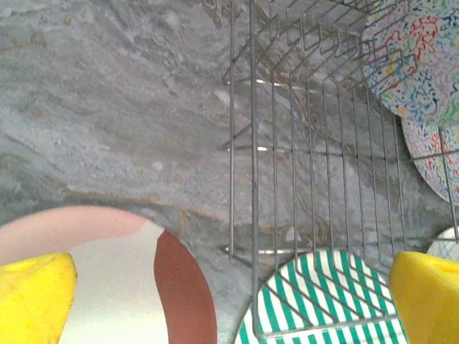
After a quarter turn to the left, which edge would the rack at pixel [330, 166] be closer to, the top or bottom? top
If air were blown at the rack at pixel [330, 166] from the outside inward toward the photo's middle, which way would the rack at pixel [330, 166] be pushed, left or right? left
